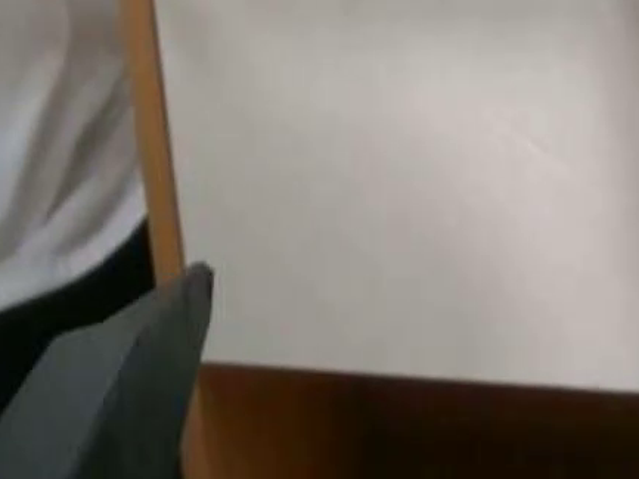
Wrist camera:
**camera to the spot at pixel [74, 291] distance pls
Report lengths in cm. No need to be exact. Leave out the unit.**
34

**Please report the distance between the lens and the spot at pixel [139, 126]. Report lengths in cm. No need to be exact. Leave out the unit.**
28

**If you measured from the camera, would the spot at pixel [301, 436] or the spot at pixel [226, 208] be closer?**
spot at pixel [226, 208]

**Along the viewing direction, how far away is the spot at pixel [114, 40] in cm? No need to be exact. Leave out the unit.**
36

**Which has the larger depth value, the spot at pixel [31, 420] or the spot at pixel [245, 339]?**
spot at pixel [245, 339]

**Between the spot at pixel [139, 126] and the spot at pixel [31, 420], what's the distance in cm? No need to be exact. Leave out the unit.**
19

